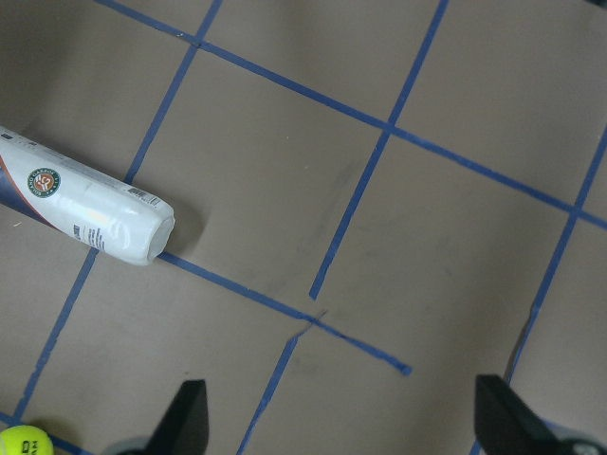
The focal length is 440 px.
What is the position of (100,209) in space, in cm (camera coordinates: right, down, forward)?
(-19.7, -1.8, 42.3)

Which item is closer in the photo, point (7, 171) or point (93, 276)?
point (7, 171)

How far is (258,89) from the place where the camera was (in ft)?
1.656

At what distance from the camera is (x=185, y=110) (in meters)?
0.503

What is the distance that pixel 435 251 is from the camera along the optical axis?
1.646 ft

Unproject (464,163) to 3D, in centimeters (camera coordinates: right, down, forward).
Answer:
(18.3, -7.5, 50.6)

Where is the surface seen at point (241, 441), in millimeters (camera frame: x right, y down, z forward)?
(-71, 237, 491)

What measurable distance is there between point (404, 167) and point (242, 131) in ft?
0.623

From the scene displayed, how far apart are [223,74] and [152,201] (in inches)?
6.80

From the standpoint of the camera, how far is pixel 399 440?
0.494 metres

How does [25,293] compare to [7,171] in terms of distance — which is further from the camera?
[25,293]

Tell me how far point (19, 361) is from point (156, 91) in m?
0.341

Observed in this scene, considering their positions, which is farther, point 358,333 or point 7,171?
point 358,333

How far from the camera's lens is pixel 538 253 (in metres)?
0.504

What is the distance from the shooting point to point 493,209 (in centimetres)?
50.5

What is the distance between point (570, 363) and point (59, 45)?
27.13 inches

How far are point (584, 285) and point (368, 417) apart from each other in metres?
0.290

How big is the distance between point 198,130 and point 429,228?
0.286m

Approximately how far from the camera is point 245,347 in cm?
49.5

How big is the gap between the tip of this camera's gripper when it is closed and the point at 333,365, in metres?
0.349

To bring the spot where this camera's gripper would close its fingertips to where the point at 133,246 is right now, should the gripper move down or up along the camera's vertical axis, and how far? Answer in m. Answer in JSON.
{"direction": "up", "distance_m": 0.040}

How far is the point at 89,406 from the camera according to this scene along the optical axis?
0.490m

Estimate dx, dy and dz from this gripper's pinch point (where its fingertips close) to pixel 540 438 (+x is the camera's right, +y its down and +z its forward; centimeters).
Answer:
(4.7, -0.5, -5.1)

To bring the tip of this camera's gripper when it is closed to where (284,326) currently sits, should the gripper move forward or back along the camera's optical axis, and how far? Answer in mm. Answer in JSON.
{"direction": "forward", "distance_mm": 336}

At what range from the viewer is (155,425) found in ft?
1.610
